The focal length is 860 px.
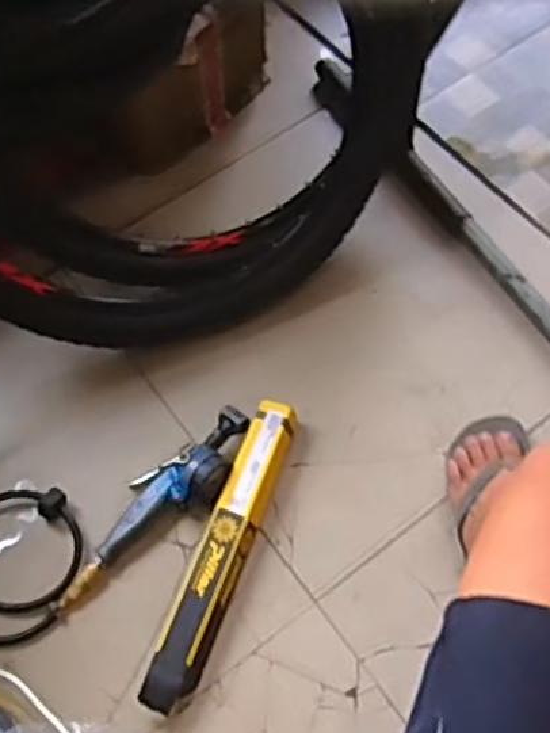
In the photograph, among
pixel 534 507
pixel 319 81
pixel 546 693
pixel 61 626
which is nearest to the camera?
pixel 546 693

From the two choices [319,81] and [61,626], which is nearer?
[61,626]

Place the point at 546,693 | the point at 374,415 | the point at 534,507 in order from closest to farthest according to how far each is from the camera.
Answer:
the point at 546,693 → the point at 534,507 → the point at 374,415

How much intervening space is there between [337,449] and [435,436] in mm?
127

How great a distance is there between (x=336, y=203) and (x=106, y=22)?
1.286 ft

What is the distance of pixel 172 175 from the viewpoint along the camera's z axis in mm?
1365

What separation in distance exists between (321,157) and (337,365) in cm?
29.5

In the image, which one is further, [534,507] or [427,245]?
[427,245]

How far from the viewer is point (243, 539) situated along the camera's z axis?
1059 mm

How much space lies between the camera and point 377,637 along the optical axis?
1.04 meters

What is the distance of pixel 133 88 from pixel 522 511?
82.6 centimetres

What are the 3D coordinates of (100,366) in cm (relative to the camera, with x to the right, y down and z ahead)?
(-24.2, 0.0, 118.7)

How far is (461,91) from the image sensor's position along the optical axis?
136.4 centimetres

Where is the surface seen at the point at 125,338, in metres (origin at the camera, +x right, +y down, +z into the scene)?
(-0.205, -0.039, 1.170)

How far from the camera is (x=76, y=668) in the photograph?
1.01 metres

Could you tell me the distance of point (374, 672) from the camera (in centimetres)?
102.4

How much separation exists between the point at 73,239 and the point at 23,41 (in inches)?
10.14

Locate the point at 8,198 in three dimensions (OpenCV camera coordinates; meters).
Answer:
(-0.332, -0.209, 1.043)

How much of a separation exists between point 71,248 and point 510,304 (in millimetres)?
608

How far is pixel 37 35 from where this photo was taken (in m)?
1.01

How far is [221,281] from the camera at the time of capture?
3.860ft

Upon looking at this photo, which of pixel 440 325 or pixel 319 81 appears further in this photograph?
pixel 319 81

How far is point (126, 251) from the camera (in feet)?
3.79
